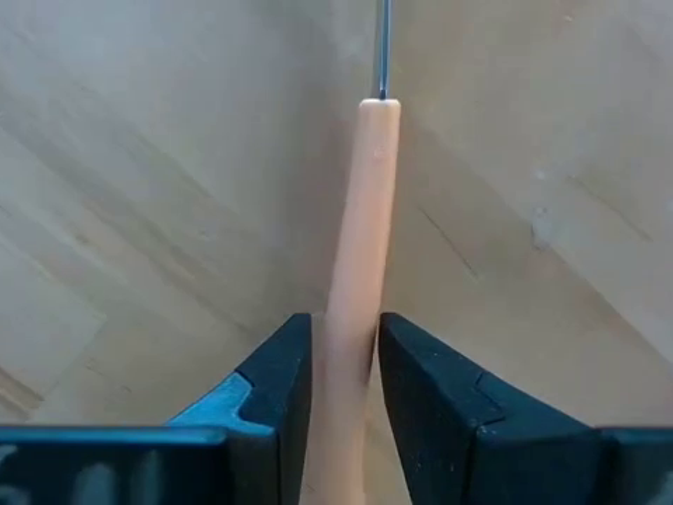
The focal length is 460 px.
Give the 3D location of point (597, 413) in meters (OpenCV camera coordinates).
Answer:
(0.070, 0.043, 0.126)

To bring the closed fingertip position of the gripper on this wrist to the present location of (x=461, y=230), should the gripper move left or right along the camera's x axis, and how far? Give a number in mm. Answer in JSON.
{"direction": "right", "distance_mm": 27}

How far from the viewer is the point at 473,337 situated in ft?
0.39

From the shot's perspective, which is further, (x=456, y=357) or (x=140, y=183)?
(x=140, y=183)

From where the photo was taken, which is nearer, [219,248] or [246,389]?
[246,389]

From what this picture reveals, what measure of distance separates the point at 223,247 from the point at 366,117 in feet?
0.15

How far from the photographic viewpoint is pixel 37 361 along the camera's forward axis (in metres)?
0.12

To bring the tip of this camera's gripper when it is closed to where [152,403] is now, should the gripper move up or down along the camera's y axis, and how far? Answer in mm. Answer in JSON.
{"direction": "down", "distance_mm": 23}

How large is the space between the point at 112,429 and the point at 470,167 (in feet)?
0.31

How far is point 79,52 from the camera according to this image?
102 mm

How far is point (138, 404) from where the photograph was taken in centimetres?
12.5

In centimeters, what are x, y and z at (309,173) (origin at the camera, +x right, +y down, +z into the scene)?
(-0.7, -1.9, 11.0)

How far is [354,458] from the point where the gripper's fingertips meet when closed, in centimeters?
3.4

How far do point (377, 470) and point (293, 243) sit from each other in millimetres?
70

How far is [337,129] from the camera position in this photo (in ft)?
0.35

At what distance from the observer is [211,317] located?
0.388 feet

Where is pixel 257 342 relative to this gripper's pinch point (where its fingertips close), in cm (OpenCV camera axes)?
(-2.5, 0.4, 1.0)

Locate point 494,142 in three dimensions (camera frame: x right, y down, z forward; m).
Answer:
(0.036, -0.026, 0.108)

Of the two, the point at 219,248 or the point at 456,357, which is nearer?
the point at 456,357

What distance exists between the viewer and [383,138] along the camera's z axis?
10.3 centimetres

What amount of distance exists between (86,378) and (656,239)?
0.15 meters

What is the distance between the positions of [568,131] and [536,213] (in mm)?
20

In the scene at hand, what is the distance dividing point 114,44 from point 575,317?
13.1 centimetres

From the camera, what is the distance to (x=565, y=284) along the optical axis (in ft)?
0.38

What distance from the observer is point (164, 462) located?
35mm
